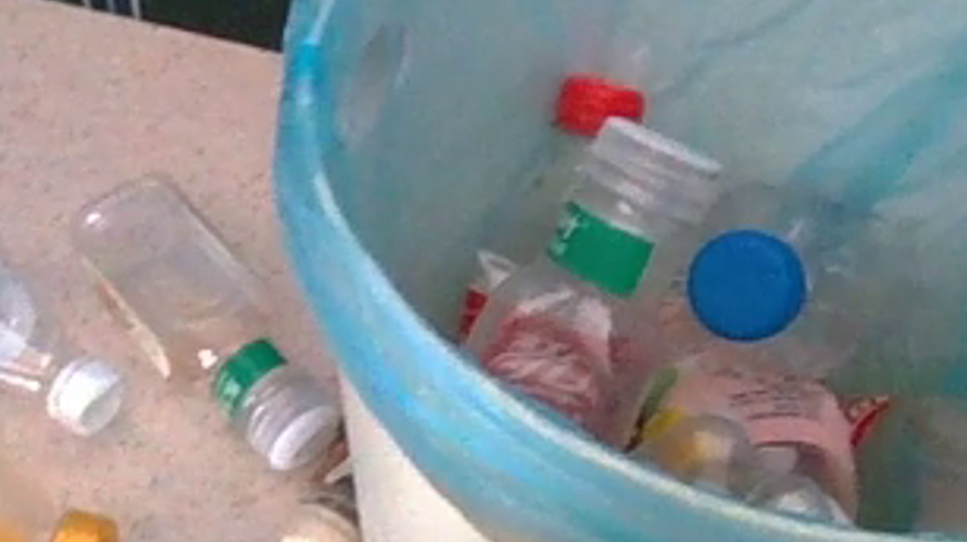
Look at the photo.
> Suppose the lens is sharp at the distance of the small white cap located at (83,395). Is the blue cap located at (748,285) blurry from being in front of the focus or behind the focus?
in front of the focus
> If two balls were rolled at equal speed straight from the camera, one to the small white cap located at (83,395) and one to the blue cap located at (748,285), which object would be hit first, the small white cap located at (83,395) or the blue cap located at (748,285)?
the blue cap
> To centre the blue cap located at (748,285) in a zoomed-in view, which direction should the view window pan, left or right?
right
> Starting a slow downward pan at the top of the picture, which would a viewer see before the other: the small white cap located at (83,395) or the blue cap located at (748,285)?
the blue cap
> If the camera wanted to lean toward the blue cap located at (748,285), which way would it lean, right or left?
right
